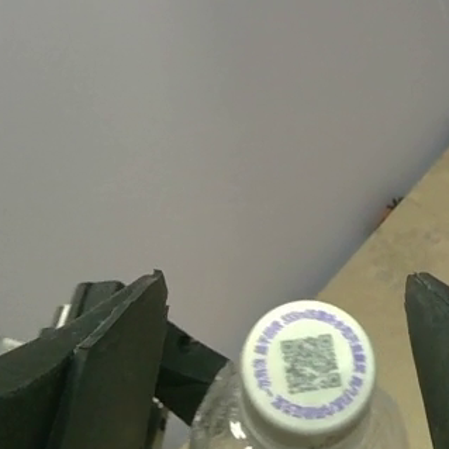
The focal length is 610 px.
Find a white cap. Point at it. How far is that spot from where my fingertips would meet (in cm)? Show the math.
Where the fingertips would meet: at (285, 293), depth ≈ 14.6 cm
White cap: at (307, 361), depth ≈ 12.4 cm
Ahead = object depth − fingertip depth = 12.4 − 14.6 = -2.2 cm
Right of the fingertips ≈ 0.5 cm
Down from the fingertips ≈ 0.9 cm
Total distance = √(ahead² + right² + down²) = √((-2.2)² + 0.5² + 0.9²) = 2.4 cm
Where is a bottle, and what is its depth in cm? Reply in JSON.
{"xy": [299, 415], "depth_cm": 11.7}
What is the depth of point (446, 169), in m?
0.848
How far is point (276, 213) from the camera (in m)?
0.748
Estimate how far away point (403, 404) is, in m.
0.625
